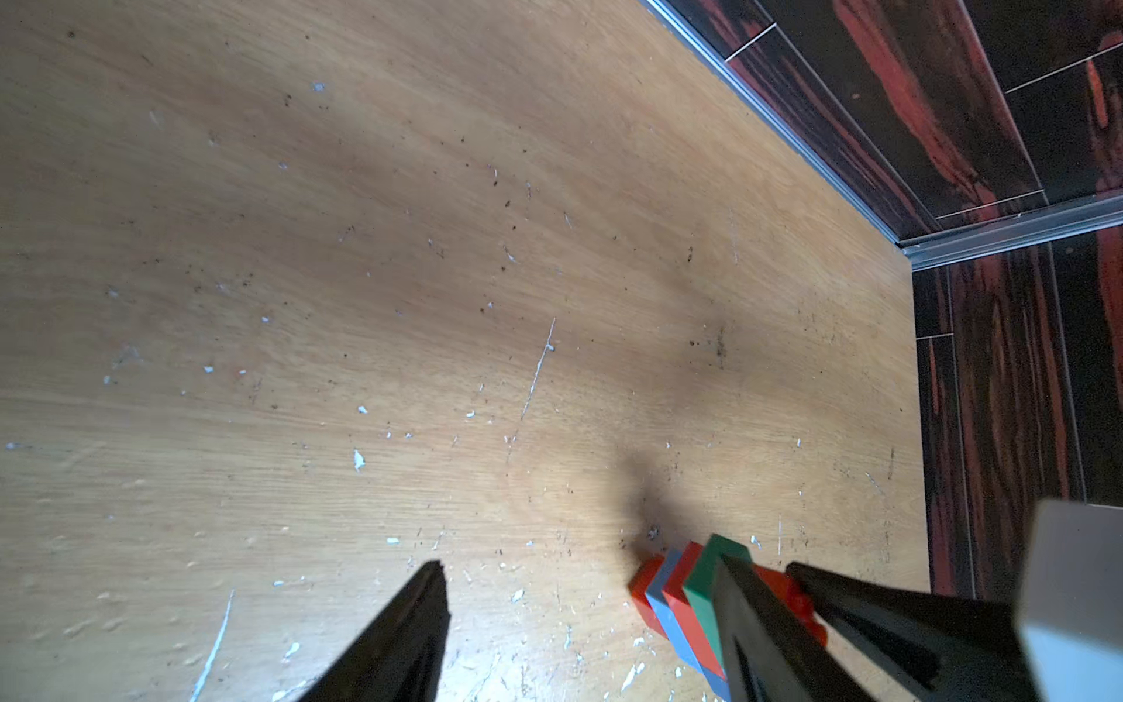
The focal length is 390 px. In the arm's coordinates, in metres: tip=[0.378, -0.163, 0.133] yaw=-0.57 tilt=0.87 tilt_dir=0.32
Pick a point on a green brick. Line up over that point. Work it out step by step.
Green brick: at (696, 595)
Spot straight below the gripper: (424, 501)
Error right in the image ≈ 0.099 m
Error up in the image ≈ -0.038 m
Image right, in the arm's axes = (cos(yaw), sin(yaw)) = (cos(-0.57), sin(-0.57)) = (0.842, -0.540)
Image up, in the arm's axes = (-sin(yaw), cos(yaw)) = (0.540, 0.842)
Move = error right × image right + error up × image up = 0.099 × (0.842, -0.540) + (-0.038) × (0.540, 0.842) = (0.063, -0.085) m
New position = tip + move = (0.378, -0.163) + (0.063, -0.085) = (0.441, -0.248) m
Distance to move = √(0.063² + (-0.085)²) = 0.106 m
Lined up before the move (within 0.02 m)? 0.106 ≥ 0.02, so no
